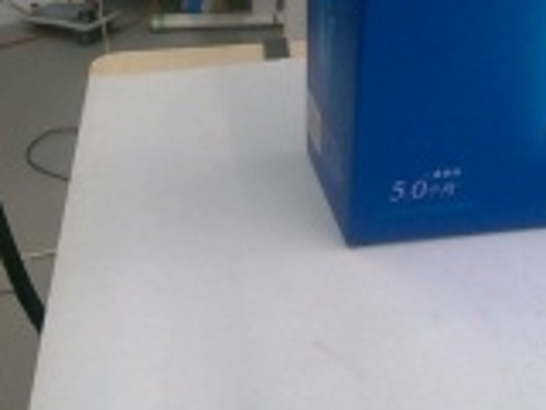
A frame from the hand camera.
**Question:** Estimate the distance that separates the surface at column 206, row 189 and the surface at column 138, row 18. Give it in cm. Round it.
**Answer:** 249

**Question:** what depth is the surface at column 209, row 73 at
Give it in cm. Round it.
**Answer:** 55

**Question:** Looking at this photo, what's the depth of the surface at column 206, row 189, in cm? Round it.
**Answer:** 41

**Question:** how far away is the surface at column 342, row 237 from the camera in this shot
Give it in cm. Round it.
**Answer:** 36

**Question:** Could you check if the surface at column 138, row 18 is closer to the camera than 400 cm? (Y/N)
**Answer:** Y

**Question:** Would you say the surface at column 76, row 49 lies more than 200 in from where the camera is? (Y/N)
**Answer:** N

